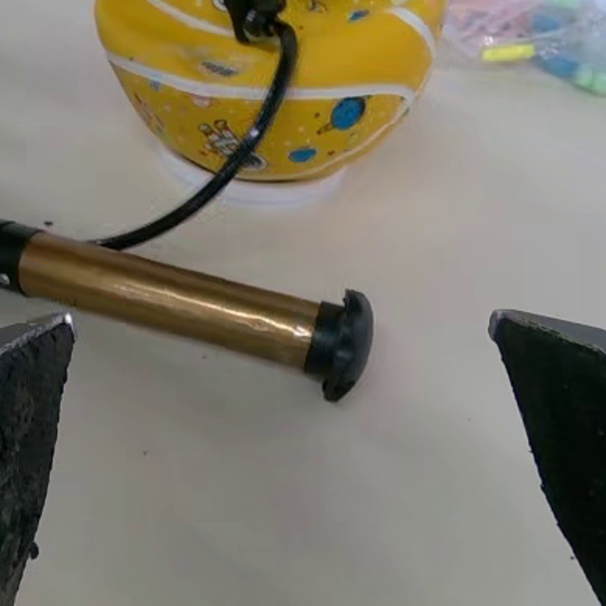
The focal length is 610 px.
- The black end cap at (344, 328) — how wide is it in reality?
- 23 mm, roughly.
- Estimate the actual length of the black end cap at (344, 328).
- 48 mm end to end.
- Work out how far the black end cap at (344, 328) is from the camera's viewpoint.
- The depth is 250 mm.
